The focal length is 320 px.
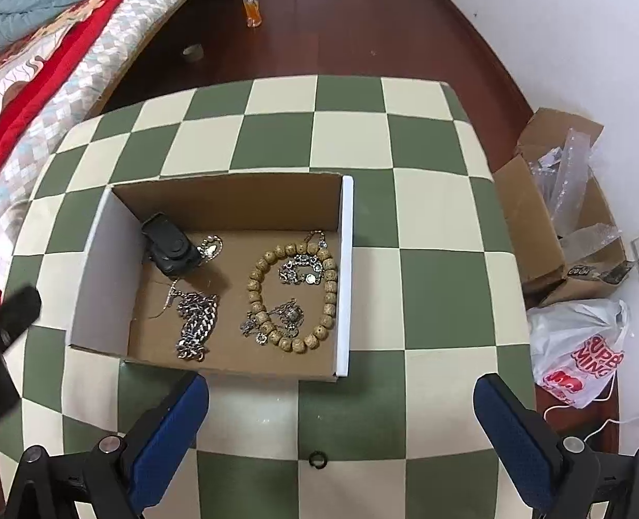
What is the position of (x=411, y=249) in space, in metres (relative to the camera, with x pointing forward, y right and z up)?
(0.249, 0.073, 0.008)

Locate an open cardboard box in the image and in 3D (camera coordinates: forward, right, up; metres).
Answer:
(344,274), at (0.166, 0.013, -0.008)

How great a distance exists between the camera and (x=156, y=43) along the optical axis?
4.032ft

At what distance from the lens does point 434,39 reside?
3.809 ft

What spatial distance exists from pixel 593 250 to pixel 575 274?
9.7cm

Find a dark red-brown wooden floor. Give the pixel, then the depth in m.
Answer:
(369, 24), 1.204 m

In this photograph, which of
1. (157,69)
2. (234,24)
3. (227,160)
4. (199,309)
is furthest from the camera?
(234,24)

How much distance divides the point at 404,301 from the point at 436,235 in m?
0.065

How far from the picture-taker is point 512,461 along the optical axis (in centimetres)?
6.6

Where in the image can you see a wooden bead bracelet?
(259,290)

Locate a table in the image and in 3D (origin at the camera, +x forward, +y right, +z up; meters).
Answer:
(447, 268), at (0.242, 0.102, -0.006)

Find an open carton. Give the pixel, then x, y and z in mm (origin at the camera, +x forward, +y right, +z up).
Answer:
[545,224], at (537, 462, 81)

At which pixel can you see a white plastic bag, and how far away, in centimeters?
(581, 352), 45.3 centimeters

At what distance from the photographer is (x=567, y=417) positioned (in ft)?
1.753

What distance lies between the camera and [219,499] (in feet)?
0.579

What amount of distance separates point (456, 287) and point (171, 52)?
1.611 m

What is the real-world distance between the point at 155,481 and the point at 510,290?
0.879 feet

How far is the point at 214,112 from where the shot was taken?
0.323 meters

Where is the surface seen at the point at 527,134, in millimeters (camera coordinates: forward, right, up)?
(583, 470, 301)

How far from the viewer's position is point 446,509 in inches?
6.56

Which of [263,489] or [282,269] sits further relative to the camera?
[282,269]

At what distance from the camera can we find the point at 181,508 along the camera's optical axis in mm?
172

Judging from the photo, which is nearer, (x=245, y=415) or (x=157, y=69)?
(x=245, y=415)
